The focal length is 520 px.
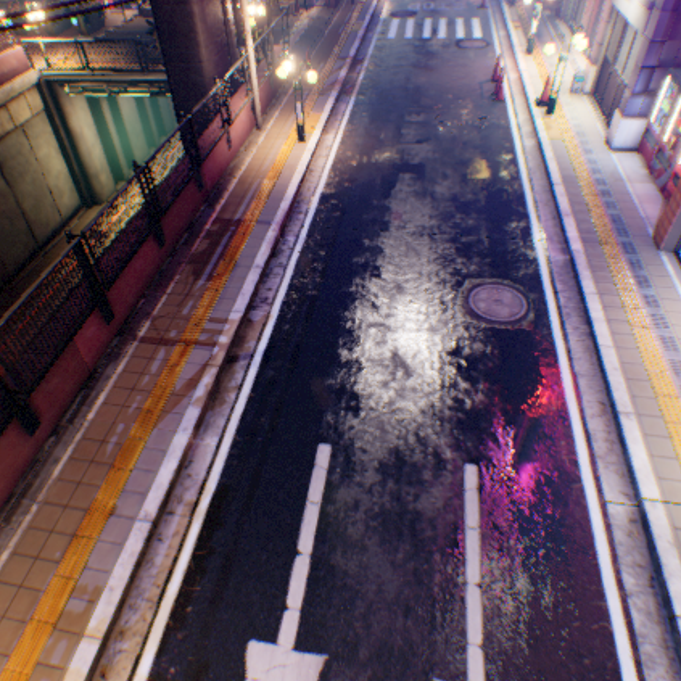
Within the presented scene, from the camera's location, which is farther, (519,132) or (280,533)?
(519,132)

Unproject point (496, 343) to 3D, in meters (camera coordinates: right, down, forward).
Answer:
(2.72, 0.03, 9.27)

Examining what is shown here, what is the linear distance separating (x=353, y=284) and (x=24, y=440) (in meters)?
6.35

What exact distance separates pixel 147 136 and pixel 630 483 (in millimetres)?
28822

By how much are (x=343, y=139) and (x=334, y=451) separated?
35.6ft

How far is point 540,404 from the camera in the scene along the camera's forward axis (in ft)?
27.3

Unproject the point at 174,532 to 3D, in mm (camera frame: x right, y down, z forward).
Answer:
(-2233, 2542, 6889)

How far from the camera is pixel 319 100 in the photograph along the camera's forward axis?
17065 millimetres

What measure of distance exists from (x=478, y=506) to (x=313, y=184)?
30.5 feet

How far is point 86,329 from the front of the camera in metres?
8.24

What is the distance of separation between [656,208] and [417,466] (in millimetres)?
8734

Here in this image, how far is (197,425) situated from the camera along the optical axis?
795 centimetres

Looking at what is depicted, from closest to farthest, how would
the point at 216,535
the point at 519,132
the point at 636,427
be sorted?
the point at 216,535
the point at 636,427
the point at 519,132

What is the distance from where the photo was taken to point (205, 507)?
7141 millimetres

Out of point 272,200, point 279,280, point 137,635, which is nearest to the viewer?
point 137,635

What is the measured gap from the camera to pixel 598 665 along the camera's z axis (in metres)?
5.89

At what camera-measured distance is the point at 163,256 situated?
34.8 ft

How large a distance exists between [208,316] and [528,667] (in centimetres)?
706

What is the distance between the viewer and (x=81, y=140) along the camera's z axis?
22.0m

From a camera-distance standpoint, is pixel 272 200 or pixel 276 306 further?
pixel 272 200

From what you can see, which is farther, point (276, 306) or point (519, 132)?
point (519, 132)

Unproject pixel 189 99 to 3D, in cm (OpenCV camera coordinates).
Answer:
(-493, -785, 1606)

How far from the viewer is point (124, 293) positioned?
928 cm
